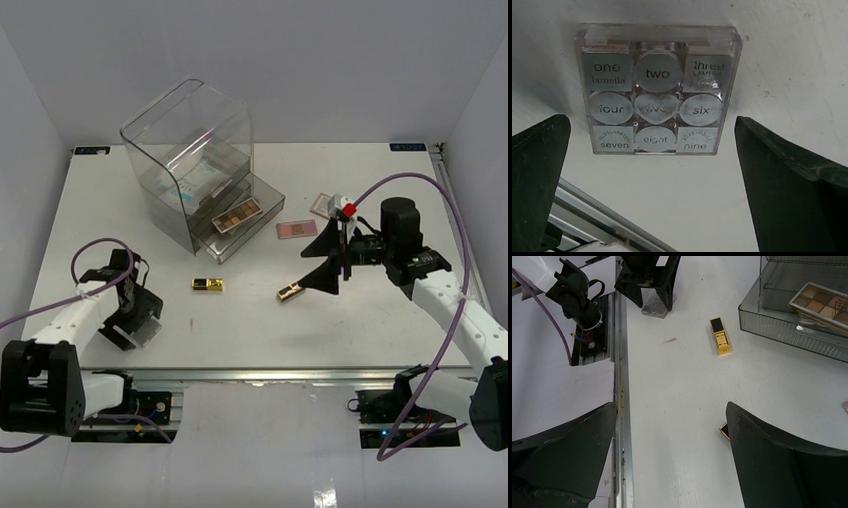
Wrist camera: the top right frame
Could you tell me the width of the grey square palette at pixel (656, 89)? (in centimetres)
The grey square palette at pixel (656, 89): about 6.4 centimetres.
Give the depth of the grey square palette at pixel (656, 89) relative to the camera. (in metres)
It's roughly 0.132 metres from the lens.
